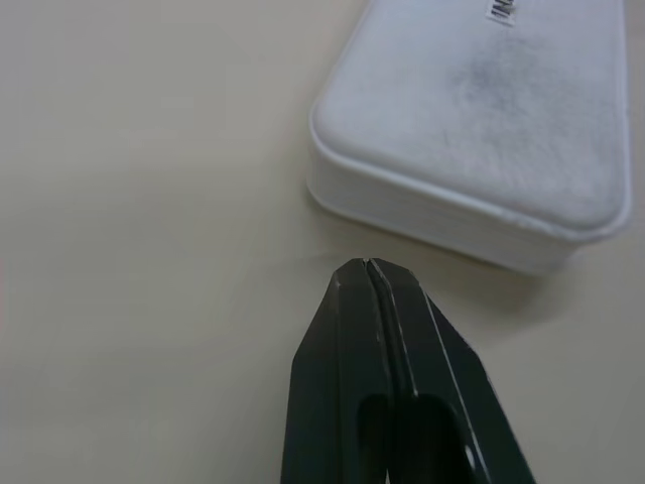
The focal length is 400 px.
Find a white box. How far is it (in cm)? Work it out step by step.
Pixel: (471, 133)
Endpoints: (312, 136), (627, 136)
Size in the image = 627 - 312 = 315 px
Real size: about 8.0 cm
Distance from the camera = focal length * real size / size in the image = 400 * 8.0 / 315 = 10.2 cm
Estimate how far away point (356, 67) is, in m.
0.10
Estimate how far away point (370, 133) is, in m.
0.09
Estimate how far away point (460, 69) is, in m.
0.10
